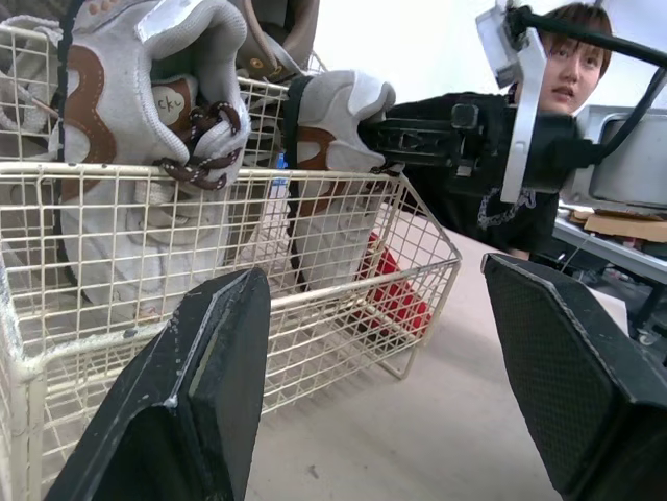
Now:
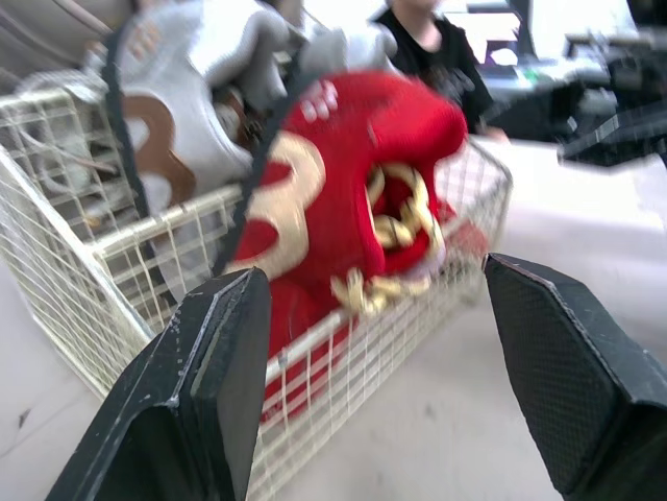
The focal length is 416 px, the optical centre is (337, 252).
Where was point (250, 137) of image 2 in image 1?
[191, 124]
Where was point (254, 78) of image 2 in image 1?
[210, 71]
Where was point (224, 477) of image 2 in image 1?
on the gripper
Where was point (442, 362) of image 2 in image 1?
[341, 425]
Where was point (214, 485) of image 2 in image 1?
on the gripper
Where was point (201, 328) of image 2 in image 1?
on the gripper
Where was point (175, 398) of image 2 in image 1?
on the gripper
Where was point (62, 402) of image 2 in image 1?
out of view
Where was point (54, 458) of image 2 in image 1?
out of view
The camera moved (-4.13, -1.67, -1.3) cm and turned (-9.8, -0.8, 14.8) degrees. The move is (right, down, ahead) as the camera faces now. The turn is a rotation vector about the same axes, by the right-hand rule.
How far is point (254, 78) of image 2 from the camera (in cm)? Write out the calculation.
Match in image 1: (210, 71)
Lens distortion: small
Without the rotation = (210, 71) rotated by (9.8, 0.8, -14.8) degrees = (150, 24)
Parallax in x = 150 - 254 = -104 px
Pixels from centre = 150 - 337 = -187 px
Depth = (focal length · move right - pixels from centre · move ahead) / parallax = (416 · (-4.13) - (-187) · (-1.3)) / (-104) = (-1718.08 - 243.1) / (-104) = -1961.18 / (-104) = 18.9 cm
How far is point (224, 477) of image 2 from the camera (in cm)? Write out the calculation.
Match in image 1: it moves with the camera, so can't triangulate
Estimated depth ≈ 6.4 cm
